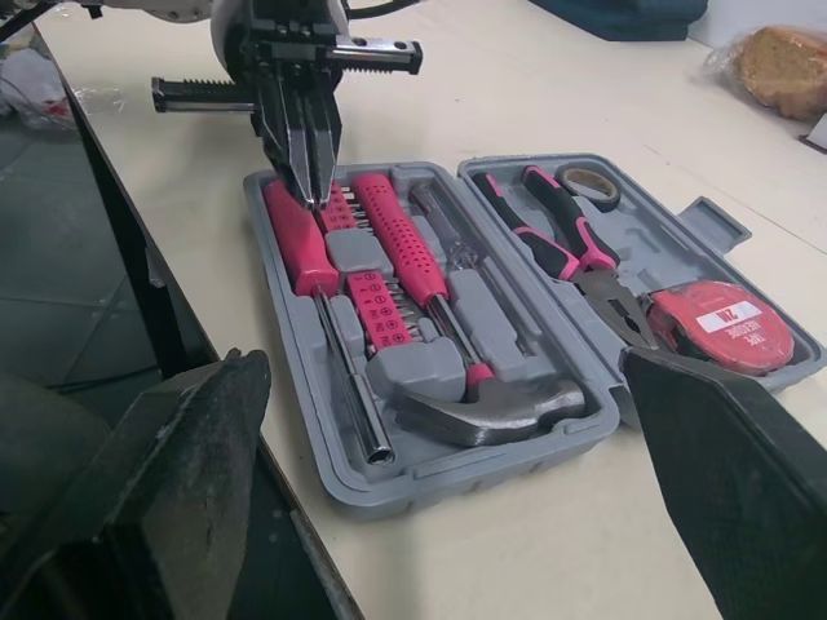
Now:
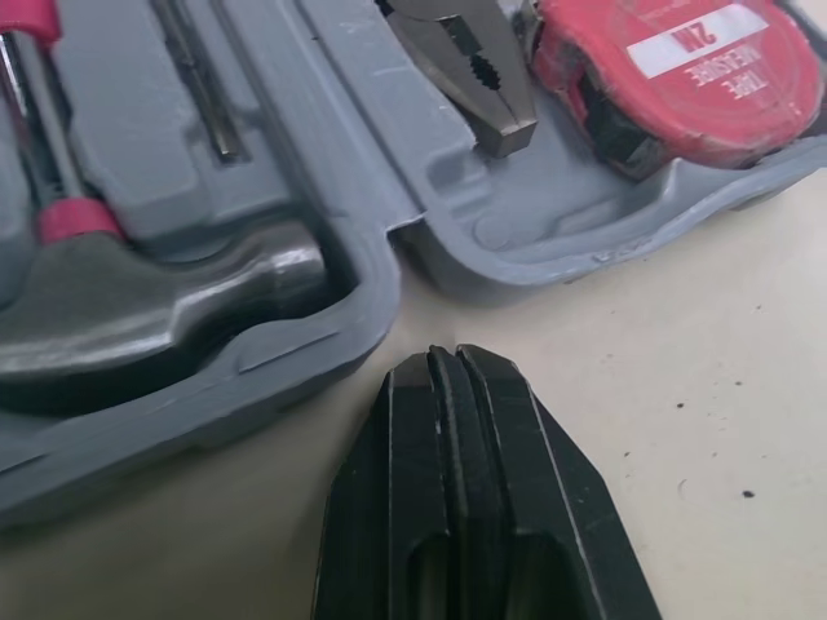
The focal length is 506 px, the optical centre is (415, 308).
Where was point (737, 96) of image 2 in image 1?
[751, 343]
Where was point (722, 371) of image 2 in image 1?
hidden
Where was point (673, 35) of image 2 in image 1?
[717, 314]
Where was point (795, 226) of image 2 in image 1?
[793, 409]
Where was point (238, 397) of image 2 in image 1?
[567, 443]
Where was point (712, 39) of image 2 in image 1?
[736, 317]
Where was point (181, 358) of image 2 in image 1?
[539, 428]
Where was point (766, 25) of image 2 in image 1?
[761, 312]
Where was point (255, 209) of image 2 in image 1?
[545, 375]
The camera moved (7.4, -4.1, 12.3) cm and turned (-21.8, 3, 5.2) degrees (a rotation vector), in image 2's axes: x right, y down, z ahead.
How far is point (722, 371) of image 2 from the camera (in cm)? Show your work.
Same point in image 1: hidden, so can't triangulate
Estimated depth ≈ 11.0 cm
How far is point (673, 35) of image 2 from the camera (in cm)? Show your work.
Same point in image 1: (717, 314)
Lens distortion: small
Without the rotation = (717, 314) rotated by (21.8, -3, -5.2) degrees = (695, 87)
Shift in y = 87 - 35 = 52 px
Pixels from centre = 87 - 308 = -221 px
Depth = (focal length * move down - pixels from centre * move ahead) / shift = (506 * (-4.1) - (-221) * 12.3) / 52 = (-2074.6 - (-2718.3)) / 52 = 643.7 / 52 = 12.4 cm
